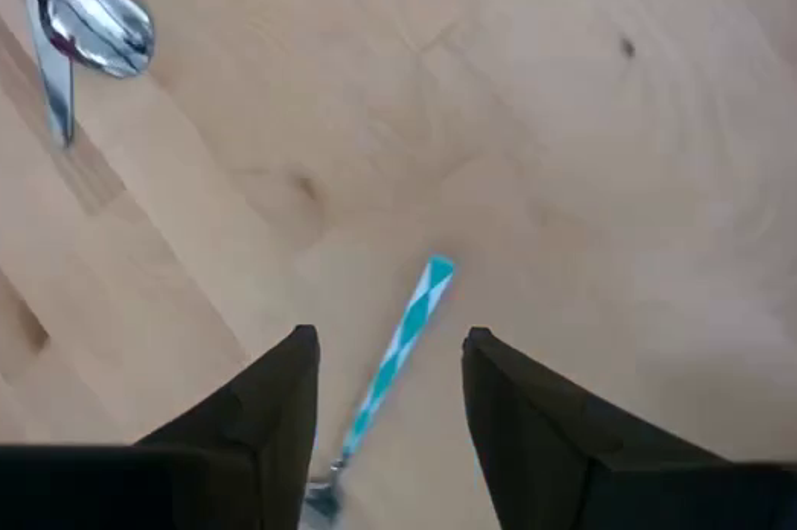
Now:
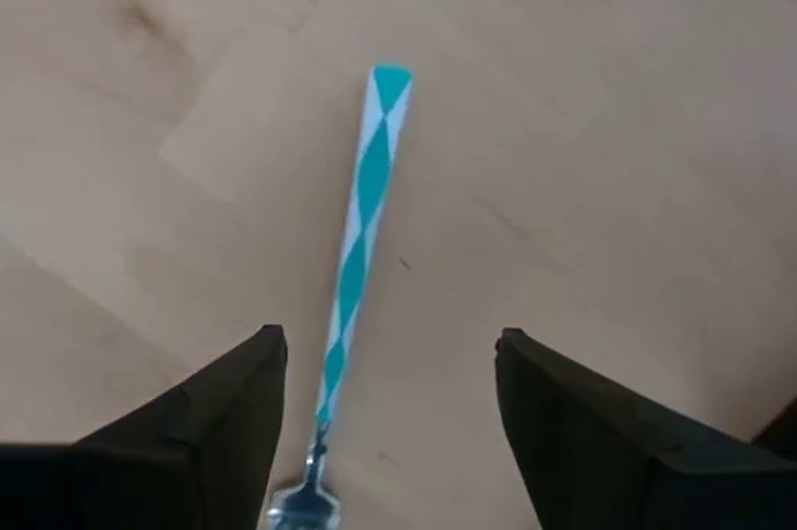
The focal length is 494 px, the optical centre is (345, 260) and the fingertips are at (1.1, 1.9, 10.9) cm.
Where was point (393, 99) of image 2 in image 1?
[437, 282]
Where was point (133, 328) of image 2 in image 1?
[252, 354]
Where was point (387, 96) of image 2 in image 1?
[435, 279]
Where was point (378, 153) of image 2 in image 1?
[419, 310]
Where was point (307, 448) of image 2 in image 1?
[333, 460]
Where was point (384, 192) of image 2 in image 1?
[419, 331]
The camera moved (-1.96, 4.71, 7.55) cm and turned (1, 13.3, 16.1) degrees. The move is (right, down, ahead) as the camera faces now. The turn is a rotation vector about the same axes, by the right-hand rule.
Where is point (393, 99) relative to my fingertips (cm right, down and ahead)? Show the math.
Match in image 1: (437, 282)
Lens distortion: small
With the camera's turn undone = (437, 282) rotated by (-1, -13.3, -16.1) degrees = (326, 280)
Disparity in y = 280 − 99 = 181 px
Pixels from centre = 280 − 260 = 20 px
Depth = (focal length × move down − pixels from centre × move ahead) / disparity = (494 × 4.71 − 20 × 7.55) / 181 = (2326.74 − 151) / 181 = 2175.74 / 181 = 12.0 cm
Right of the camera = (x − centre x) × depth / focal length = (393 − 345) × 12.0 / 494 = 1.2 cm
Down from the camera = (y − centre y) × depth / focal length = (99 − 260) × 12.0 / 494 = -3.9 cm
From the fingertips = (right, down, depth) − fingertips = (1.2, -3.9, 12.0) − (1.1, 1.9, 10.9) = (0.1, -5.8, 1.1) cm
Between the fingers? no
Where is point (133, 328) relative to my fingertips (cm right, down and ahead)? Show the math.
Match in image 1: (252, 354)
Lens distortion: small
With the camera's turn undone = (252, 354) rotated by (-1, -13.3, -16.1) degrees = (161, 410)
Disparity in y = 410 − 328 = 82 px
Pixels from centre = 410 − 260 = 150 px
Depth = (focal length × move down − pixels from centre × move ahead) / disparity = (494 × 4.71 − 150 × 7.55) / 82 = (2326.74 − 1132.5) / 82 = 1194.24 / 82 = 14.6 cm
Right of the camera = (x − centre x) × depth / focal length = (133 − 345) × 14.6 / 494 = -6.3 cm
Down from the camera = (y − centre y) × depth / focal length = (328 − 260) × 14.6 / 494 = 2.0 cm
From the fingertips = (right, down, depth) − fingertips = (-6.3, 2.0, 14.6) − (1.1, 1.9, 10.9) = (-7.4, 0.1, 3.7) cm
Between the fingers? no
